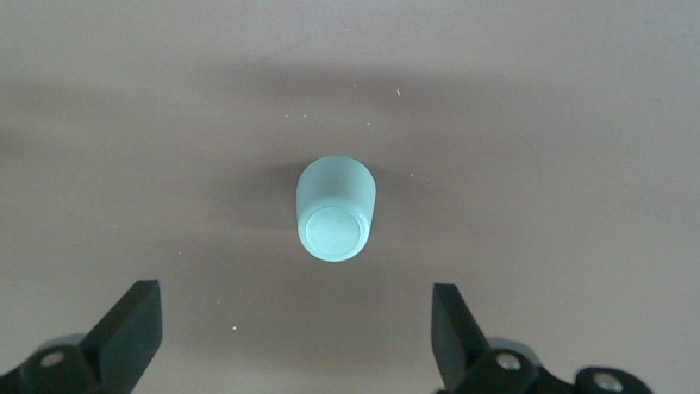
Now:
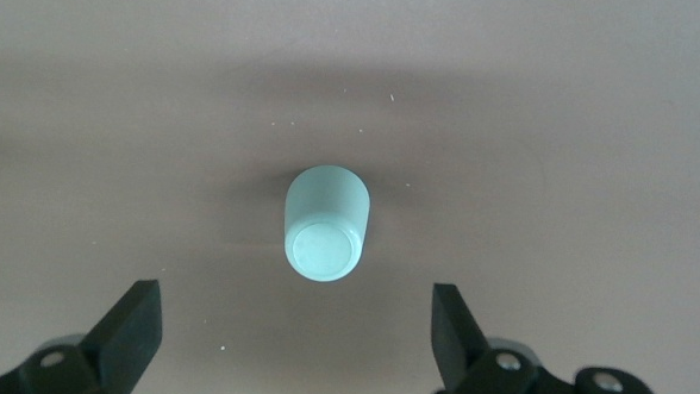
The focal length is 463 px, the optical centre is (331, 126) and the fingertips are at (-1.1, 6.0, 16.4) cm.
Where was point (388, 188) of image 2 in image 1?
[393, 178]
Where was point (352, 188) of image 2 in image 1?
[361, 176]
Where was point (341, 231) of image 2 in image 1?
[350, 215]
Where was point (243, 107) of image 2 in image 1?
[258, 100]
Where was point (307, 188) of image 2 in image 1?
[319, 175]
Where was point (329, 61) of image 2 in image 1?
[340, 57]
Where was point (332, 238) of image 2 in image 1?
[342, 220]
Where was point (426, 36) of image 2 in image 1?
[431, 35]
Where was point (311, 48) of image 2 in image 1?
[323, 45]
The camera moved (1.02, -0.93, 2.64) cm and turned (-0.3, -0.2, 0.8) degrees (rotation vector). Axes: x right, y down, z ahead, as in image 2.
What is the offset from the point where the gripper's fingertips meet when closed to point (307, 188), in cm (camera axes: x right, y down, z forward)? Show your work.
Same point in image 1: (319, 175)
Lens distortion: small
Corrected for the turn = (319, 175) rotated by (0.3, 0.2, -0.8) degrees = (321, 173)
Parallax in y = 173 - 188 = -15 px
Pixels from centre = 173 - 126 = 47 px
Depth = (focal length · move down - pixels from centre · move ahead) / parallax = (463 · (-0.93) - 47 · 2.64) / (-15) = (-430.59 - 124.08) / (-15) = -554.67 / (-15) = 37.0 cm
Right of the camera = (x - centre x) · depth / focal length = (307 - 331) · 37.0 / 463 = -1.9 cm
Down from the camera = (y - centre y) · depth / focal length = (188 - 126) · 37.0 / 463 = 5.0 cm
Offset = (right, down, depth) - fingertips = (-1.9, 5.0, 37.0) - (-1.1, 6.0, 16.4) = (-0.8, -1.0, 20.6) cm
Would the fingertips close on that exact spot? no
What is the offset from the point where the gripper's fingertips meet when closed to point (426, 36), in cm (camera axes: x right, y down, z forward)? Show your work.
Same point in image 1: (431, 35)
Lens distortion: small
Corrected for the turn = (431, 35) rotated by (0.3, 0.2, -0.8) degrees = (431, 31)
Parallax in x = 431 - 426 = 5 px, too small to triangulate
Estimated depth ≈ 38.0 cm
Right of the camera ≈ 7.9 cm
Down from the camera ≈ -7.5 cm
Offset = (right, down, depth) - fingertips = (7.9, -7.5, 38.0) - (-1.1, 6.0, 16.4) = (9.0, -13.5, 21.6) cm
Would the fingertips close on that exact spot? no
